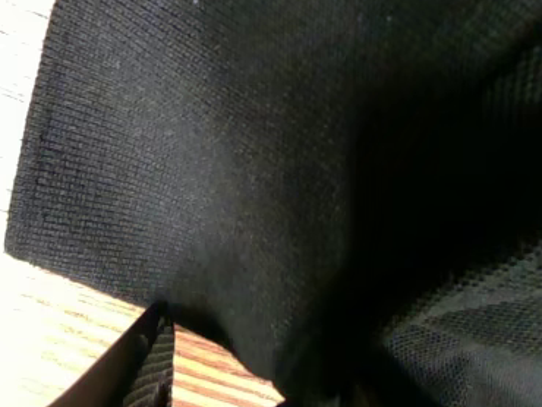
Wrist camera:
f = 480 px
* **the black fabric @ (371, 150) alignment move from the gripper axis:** Right: 22 millimetres, then up: 36 millimetres.
